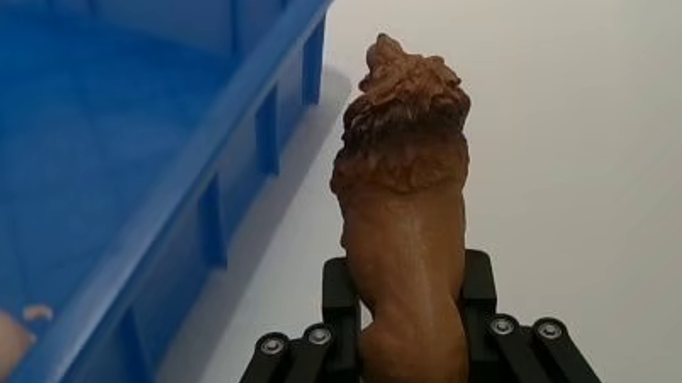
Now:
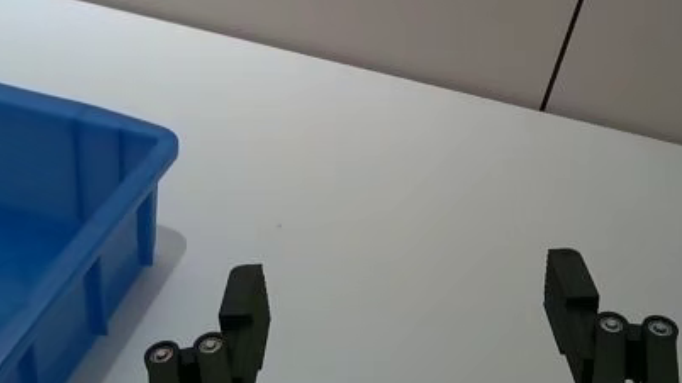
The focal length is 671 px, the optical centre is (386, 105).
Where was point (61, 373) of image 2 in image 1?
[236, 212]
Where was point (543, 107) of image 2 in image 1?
out of view
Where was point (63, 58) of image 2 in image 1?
out of view
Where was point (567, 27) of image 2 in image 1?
out of view
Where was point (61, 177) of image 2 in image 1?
[215, 1]
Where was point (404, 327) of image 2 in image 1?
[609, 188]
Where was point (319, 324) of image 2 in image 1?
[511, 179]
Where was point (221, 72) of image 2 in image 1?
out of view
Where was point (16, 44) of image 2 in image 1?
out of view
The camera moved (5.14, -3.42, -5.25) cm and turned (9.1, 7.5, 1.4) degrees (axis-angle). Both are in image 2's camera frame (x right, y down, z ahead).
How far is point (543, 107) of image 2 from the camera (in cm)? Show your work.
Match in image 1: out of view, so can't triangulate
Depth ≈ 58.5 cm
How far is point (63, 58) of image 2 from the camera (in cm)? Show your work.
Match in image 1: out of view, so can't triangulate
Depth ≈ 50.3 cm
